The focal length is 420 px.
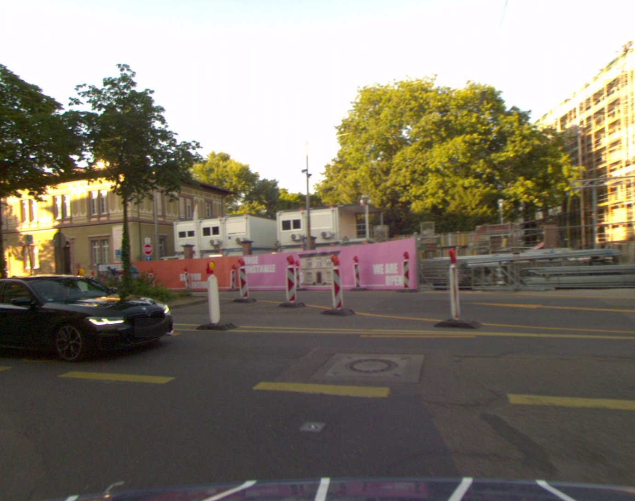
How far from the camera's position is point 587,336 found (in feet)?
23.1

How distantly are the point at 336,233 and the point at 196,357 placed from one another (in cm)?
2524

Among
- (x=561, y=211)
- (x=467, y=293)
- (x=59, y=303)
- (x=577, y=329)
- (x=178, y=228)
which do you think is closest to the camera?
(x=577, y=329)

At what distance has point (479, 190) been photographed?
3891 cm

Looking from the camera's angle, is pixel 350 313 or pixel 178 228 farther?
pixel 178 228

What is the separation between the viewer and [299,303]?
14093 mm

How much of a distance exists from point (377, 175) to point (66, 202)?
29747mm

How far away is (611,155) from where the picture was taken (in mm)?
44858

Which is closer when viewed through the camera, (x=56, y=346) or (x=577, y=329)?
(x=56, y=346)

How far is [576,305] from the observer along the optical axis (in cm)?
1048

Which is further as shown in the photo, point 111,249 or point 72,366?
point 111,249

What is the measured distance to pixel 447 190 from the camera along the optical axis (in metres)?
39.9

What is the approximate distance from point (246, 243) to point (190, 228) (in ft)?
21.2

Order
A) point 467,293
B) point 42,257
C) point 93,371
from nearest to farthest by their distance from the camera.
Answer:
point 93,371 < point 467,293 < point 42,257

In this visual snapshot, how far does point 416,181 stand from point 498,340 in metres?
35.0

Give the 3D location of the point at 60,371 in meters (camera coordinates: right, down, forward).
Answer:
(-4.13, 1.96, 6.79)

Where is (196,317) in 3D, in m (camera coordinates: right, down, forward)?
(-3.53, 1.98, 12.27)

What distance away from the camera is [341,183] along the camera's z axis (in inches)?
1750

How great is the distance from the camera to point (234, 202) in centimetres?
6794

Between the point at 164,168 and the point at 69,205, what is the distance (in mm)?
30379

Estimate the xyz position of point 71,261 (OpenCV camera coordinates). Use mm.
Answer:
(-23212, 1089, 40322)

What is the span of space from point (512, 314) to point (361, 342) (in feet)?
14.5

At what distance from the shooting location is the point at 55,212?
131ft
